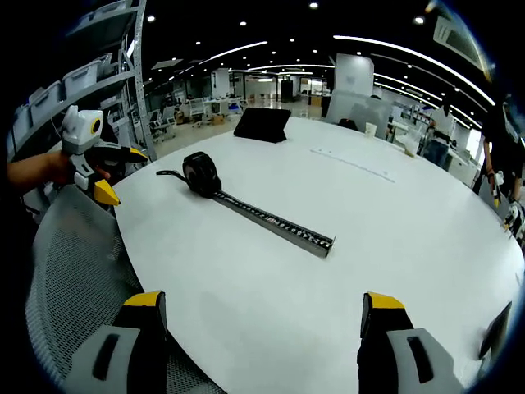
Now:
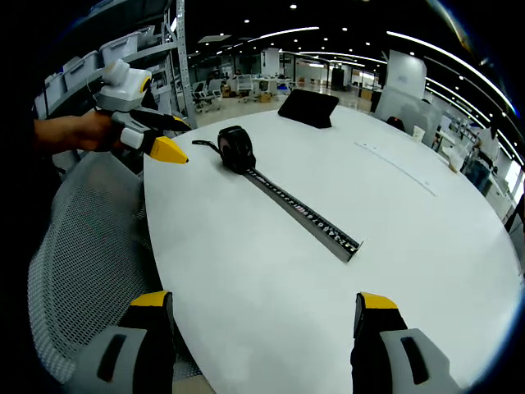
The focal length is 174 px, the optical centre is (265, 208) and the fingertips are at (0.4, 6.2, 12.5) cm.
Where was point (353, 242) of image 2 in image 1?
[327, 239]
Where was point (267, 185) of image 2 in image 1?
[236, 204]
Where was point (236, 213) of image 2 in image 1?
[212, 234]
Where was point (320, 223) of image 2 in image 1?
[292, 229]
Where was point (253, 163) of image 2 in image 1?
[219, 186]
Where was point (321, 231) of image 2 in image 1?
[295, 235]
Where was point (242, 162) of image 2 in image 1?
[208, 185]
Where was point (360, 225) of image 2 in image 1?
[329, 223]
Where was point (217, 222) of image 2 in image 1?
[196, 245]
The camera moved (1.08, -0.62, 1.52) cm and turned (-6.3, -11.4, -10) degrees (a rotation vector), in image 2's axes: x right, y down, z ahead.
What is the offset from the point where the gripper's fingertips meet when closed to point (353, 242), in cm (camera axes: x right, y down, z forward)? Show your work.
Same point in image 1: (327, 239)
Lens distortion: small
With the camera's turn undone = (327, 239) rotated by (6.3, 11.4, 10) degrees = (362, 236)
Shift in x = 362 - 353 = 9 px, too small to triangulate
Estimated depth ≈ 20.7 cm
Right of the camera ≈ 11.8 cm
Down from the camera ≈ 4.6 cm
Offset = (right, down, depth) - fingertips = (11.8, 4.6, 20.7) - (0.4, 6.2, 12.5) = (11.4, -1.6, 8.2) cm
Between the fingers? no
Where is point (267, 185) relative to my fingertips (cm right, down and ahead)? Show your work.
Same point in image 1: (236, 204)
Lens distortion: small
With the camera's turn undone = (236, 204) rotated by (6.3, 11.4, 10) degrees = (273, 183)
Shift in x = 273 - 267 = 6 px, too small to triangulate
Estimated depth ≈ 30.0 cm
Right of the camera = (x - centre x) × depth / focal length = (267 - 265) × 30.0 / 174 = 0.3 cm
Down from the camera = (y - centre y) × depth / focal length = (185 - 208) × 30.0 / 174 = -4.0 cm
Offset = (right, down, depth) - fingertips = (0.3, -4.0, 30.0) - (0.4, 6.2, 12.5) = (-0.1, -10.2, 17.5) cm
Between the fingers? no
